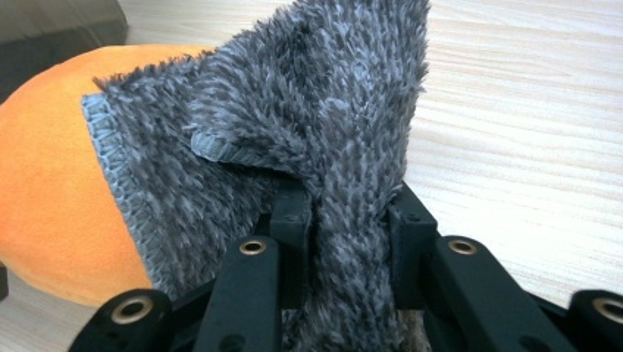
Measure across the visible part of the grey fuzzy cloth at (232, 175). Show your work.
True size ≈ 8.1 cm
Endpoints: (106, 175), (401, 175)
Size in pixels = 401 − 106 = 295 px
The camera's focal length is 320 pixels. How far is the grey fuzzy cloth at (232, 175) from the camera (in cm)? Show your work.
Depth = focal length × true size ÷ size in pixels = 320 × 8.1 ÷ 295 = 8.8 cm
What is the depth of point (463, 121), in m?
0.213
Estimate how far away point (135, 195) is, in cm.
8.7
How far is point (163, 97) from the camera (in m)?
0.093
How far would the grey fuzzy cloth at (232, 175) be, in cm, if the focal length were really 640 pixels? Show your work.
Depth = focal length × true size ÷ size in pixels = 640 × 8.1 ÷ 295 = 17.6 cm
